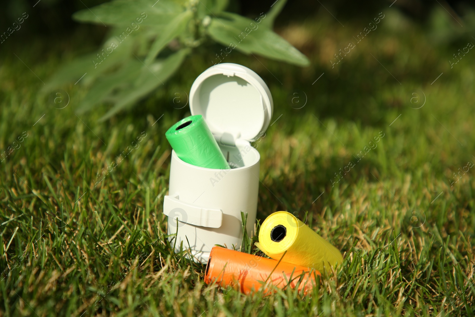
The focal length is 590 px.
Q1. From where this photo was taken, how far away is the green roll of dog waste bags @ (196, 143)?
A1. 32.8 cm

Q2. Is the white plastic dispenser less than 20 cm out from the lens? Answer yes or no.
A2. no

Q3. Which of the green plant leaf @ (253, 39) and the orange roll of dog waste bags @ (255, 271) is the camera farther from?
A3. the green plant leaf

